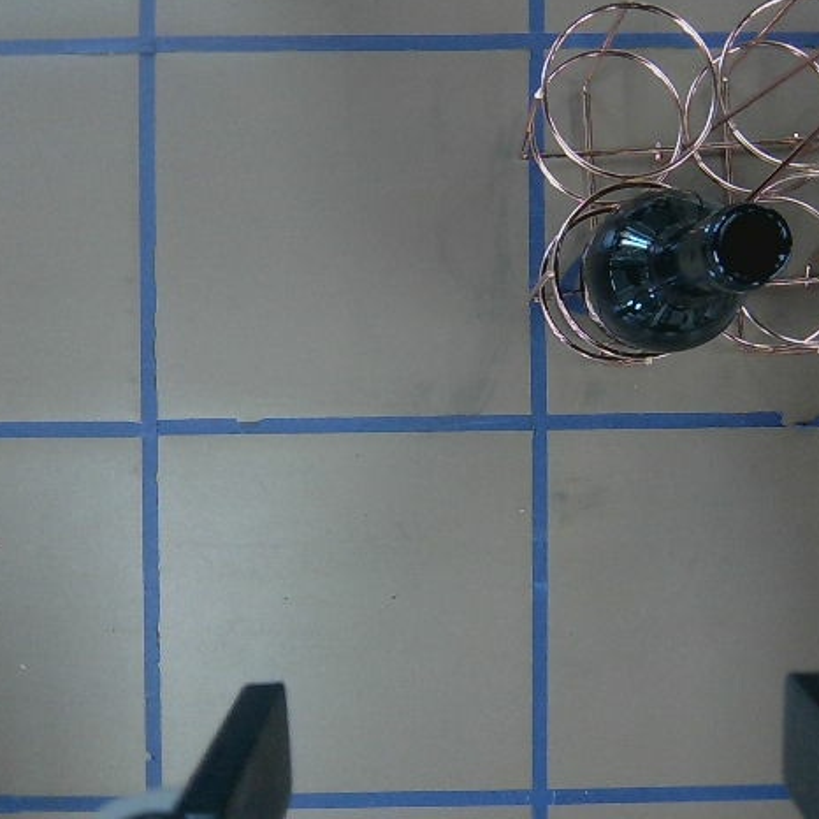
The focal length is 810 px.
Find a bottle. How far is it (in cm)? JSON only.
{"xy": [670, 264], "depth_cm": 31.4}
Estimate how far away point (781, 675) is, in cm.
51.9
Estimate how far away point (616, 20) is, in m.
0.511
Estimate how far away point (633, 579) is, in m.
0.517
